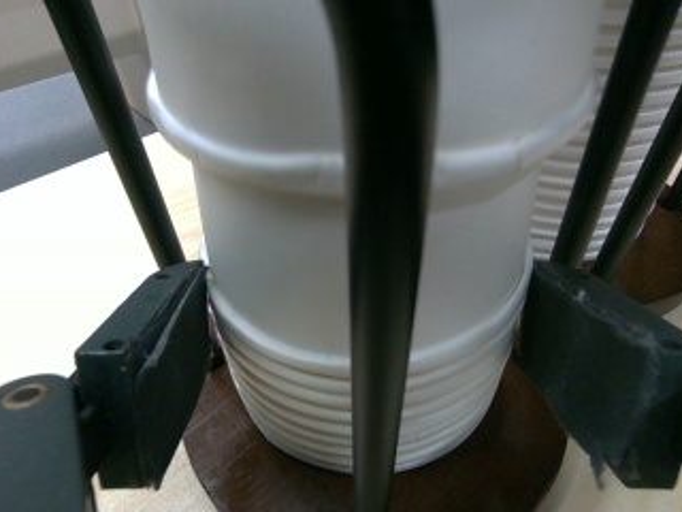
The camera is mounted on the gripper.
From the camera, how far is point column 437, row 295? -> 2.5 inches
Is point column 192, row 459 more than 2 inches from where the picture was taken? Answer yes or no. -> yes
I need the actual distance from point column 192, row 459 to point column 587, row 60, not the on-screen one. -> 4.5 inches
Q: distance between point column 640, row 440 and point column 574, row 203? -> 1.6 inches
